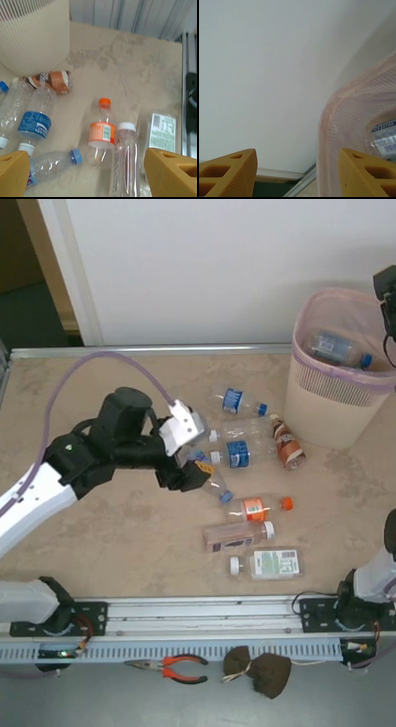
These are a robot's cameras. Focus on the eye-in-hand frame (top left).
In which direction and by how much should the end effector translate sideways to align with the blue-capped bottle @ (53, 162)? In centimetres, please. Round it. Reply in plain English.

Centering the tool tip on the blue-capped bottle @ (53, 162) calls for a sideways translation of 6 centimetres left.

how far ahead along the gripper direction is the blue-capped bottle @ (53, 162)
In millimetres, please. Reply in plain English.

Along the gripper's pointing direction, the blue-capped bottle @ (53, 162) lies ahead of the fingertips by 161 millimetres.

